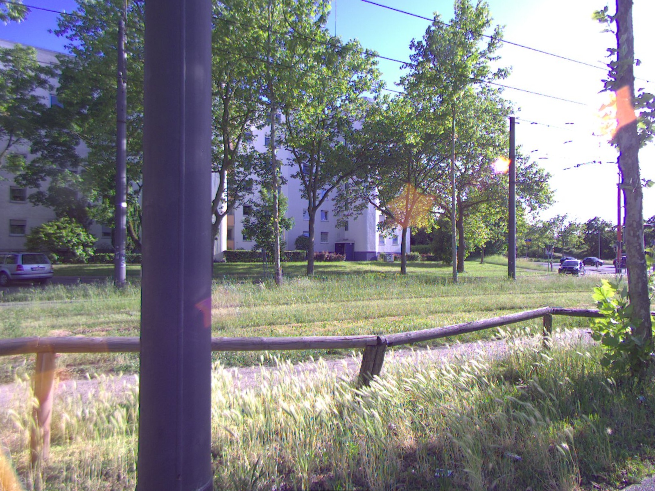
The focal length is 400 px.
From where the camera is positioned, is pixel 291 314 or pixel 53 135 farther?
pixel 53 135

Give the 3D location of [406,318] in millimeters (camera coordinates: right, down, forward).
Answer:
(1602, 1425, 8069)

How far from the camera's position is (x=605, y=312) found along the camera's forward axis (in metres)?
4.34

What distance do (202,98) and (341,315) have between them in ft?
23.1

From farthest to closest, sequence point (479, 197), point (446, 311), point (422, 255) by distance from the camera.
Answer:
point (422, 255) → point (479, 197) → point (446, 311)

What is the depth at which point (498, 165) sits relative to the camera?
1130 inches

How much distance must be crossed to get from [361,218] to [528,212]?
22572mm

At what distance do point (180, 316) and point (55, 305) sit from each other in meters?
3.73

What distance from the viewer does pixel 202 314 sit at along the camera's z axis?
26.2 feet

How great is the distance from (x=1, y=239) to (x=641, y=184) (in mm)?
43552

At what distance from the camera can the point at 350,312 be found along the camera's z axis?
8.94 m

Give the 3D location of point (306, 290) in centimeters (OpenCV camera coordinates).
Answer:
(-64, 134, 1248)

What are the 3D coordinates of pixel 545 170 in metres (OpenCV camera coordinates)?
(17.25, -5.71, 31.51)

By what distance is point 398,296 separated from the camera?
12.5 m

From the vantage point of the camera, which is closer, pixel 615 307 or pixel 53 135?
pixel 615 307

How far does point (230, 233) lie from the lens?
46.9m

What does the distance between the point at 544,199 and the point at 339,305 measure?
2833 cm

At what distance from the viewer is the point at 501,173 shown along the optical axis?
2882 cm

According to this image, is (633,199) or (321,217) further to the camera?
(321,217)

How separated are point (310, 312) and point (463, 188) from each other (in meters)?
32.8

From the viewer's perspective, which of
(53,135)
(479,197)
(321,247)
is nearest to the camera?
(53,135)

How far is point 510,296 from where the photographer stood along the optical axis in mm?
11678

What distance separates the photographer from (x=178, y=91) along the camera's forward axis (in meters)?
1.86
